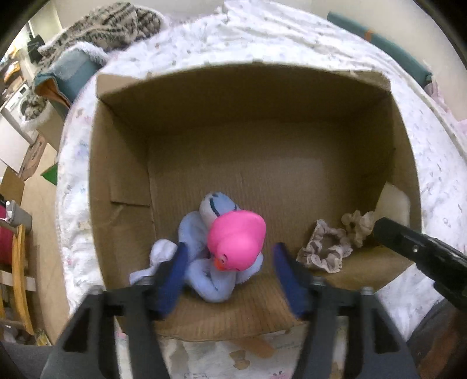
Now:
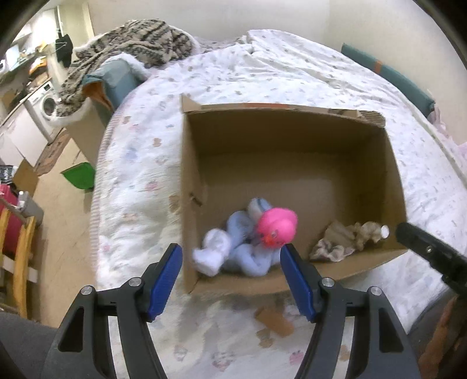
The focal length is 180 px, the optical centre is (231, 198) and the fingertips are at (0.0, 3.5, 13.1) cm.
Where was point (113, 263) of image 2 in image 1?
[75, 279]
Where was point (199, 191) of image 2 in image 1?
[139, 187]
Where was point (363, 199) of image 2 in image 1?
[367, 180]
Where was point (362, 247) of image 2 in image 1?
[361, 245]
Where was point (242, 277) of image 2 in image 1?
[198, 302]
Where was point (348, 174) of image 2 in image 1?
[346, 149]
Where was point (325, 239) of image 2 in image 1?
[315, 241]
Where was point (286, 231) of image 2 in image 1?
[242, 249]
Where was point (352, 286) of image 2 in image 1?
[344, 288]
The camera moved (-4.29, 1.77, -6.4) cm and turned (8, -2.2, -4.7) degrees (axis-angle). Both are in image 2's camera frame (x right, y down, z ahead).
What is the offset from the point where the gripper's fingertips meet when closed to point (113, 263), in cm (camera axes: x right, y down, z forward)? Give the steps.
Match in image 1: (75, 279)
Lens distortion: too large to triangulate
Estimated depth ≈ 21.4 cm
Right of the camera ≈ -17.5 cm
Down from the camera ≈ 9.8 cm
Offset = (right, down, depth) − fingertips = (-17.5, 9.8, 21.4) − (0.0, 3.5, 13.1) = (-17.5, 6.3, 8.3) cm
If I closed now, would that point be between the fingertips? no
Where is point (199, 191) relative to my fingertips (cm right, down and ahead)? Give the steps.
Match in image 1: (139, 187)
Lens distortion: too large to triangulate
Estimated depth ≈ 23.8 cm
Right of the camera = (x − centre x) × depth / focal length = (199 − 231) × 23.8 / 180 = -4.2 cm
Down from the camera = (y − centre y) × depth / focal length = (191 − 198) × 23.8 / 180 = -0.9 cm
Offset = (right, down, depth) − fingertips = (-4.2, -0.9, 23.8) − (0.0, 3.5, 13.1) = (-4.2, -4.4, 10.7) cm
If I closed now, would that point be between the fingertips? no
